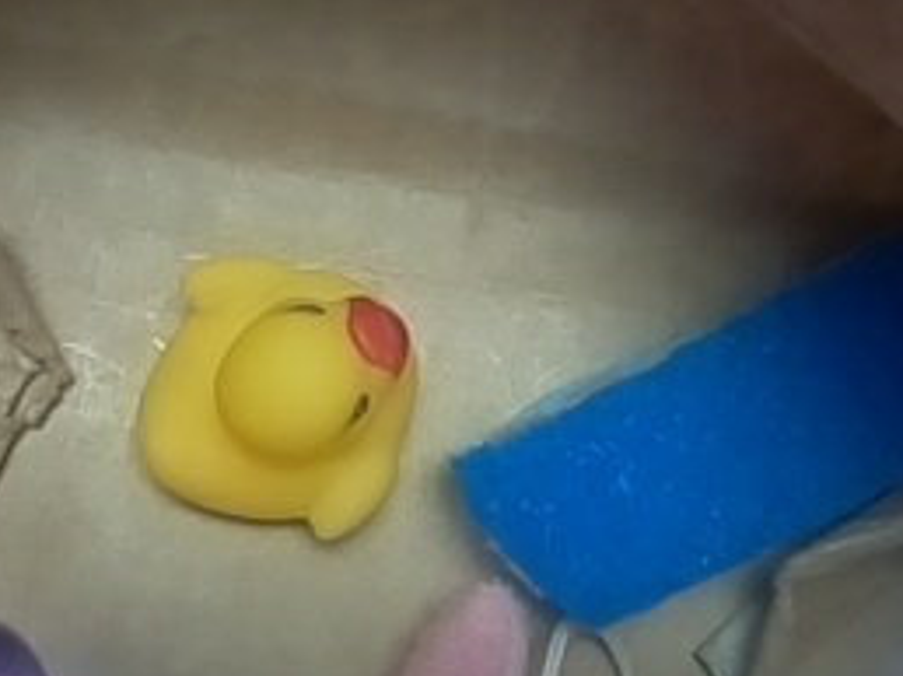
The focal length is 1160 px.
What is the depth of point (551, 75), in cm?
14.9
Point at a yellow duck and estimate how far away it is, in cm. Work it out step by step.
Pixel: (278, 397)
Opposite edges: (159, 363), (403, 427)
Size in the image = sqrt((403 - 159)^2 + (427 - 363)^2) = 252 px
Actual size ≈ 3.0 cm
Distance = focal length * actual size / size in the image = 1160 * 3.0 / 252 = 13.8 cm
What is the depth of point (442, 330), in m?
0.152
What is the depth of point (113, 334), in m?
0.145
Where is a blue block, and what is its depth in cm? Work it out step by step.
Pixel: (831, 397)
Opposite edges: (704, 338), (807, 541)
Size in the image = sqrt((807 - 704)^2 + (541 - 338)^2) = 228 px
Actual size ≈ 2.7 cm
Distance = focal length * actual size / size in the image = 1160 * 2.7 / 228 = 13.7 cm
